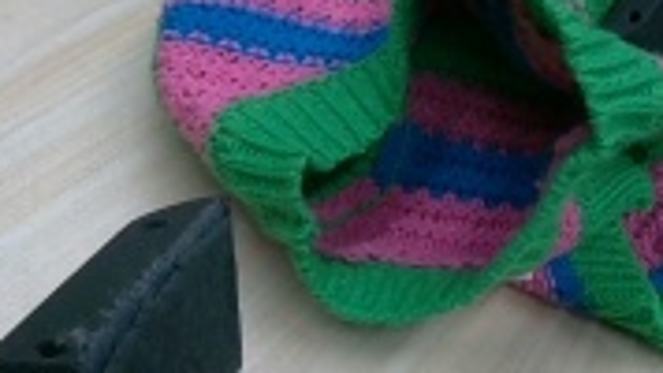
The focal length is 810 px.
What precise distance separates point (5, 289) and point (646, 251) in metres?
0.142

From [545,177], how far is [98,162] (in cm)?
10.0

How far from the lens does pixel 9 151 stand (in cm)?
19.1

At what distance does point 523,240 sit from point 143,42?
4.62 inches

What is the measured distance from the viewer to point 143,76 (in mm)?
212

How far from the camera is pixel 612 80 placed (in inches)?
5.64

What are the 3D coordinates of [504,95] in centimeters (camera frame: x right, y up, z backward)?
(4.1, 2.2, -18.8)

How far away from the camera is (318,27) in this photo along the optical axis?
196 millimetres

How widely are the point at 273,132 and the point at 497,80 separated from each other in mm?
56

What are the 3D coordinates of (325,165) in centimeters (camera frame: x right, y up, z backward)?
(0.0, 0.4, -16.8)

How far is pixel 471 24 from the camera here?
18.8 cm

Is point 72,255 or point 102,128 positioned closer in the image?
point 72,255

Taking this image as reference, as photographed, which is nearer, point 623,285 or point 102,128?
point 623,285

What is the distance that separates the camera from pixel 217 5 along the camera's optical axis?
0.633 ft

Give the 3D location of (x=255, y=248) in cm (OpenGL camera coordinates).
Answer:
(-1.6, -1.4, -18.4)

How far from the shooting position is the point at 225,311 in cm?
10.1

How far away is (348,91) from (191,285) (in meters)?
0.096

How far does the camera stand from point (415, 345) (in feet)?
0.569

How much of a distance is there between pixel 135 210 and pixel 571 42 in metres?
0.101

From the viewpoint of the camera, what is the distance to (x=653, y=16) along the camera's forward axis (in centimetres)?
17.3

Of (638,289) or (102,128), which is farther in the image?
(102,128)
